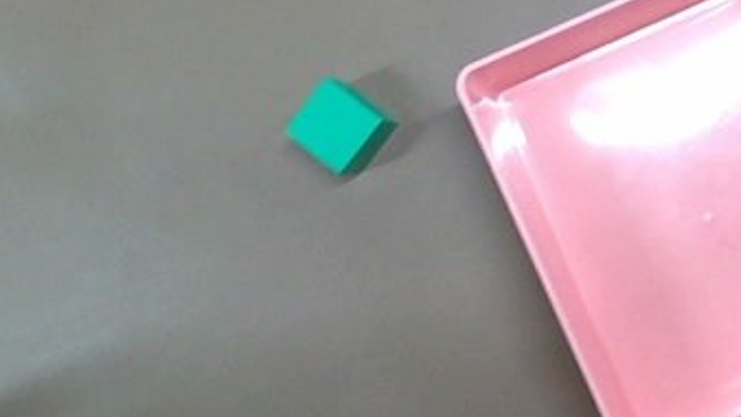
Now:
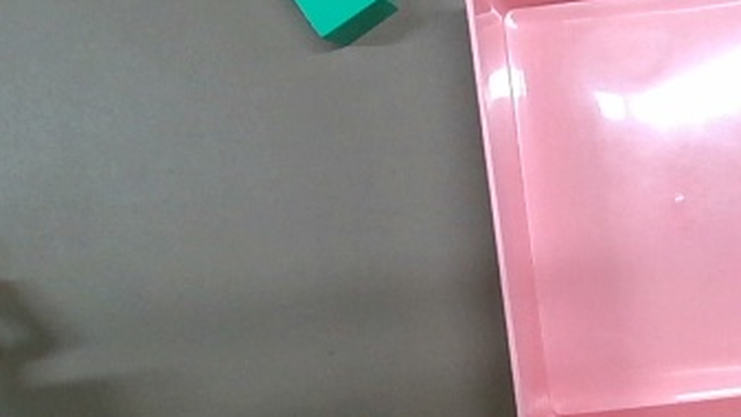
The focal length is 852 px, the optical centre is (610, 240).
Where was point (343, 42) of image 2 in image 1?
[358, 170]
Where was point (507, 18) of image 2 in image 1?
[500, 101]
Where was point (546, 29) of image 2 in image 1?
[540, 99]
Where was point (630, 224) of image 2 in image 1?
[670, 254]
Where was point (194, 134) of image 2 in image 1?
[248, 294]
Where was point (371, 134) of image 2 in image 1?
[409, 244]
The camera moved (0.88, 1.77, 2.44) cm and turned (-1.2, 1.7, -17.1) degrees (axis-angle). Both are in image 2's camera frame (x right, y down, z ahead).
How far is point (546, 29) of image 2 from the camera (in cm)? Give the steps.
Match in image 1: (540, 99)
Lens distortion: small
Without the rotation = (540, 99) rotated by (1.2, -1.7, 17.1) degrees = (562, 62)
Disparity in y = 62 - 29 = 33 px
Pixels from centre = 62 - 240 = -178 px
Depth = (focal length · move down - pixels from centre · move ahead) / disparity = (852 · 1.77 - (-178) · 2.44) / 33 = (1508.04 - (-434.32)) / 33 = 1942.36 / 33 = 58.9 cm
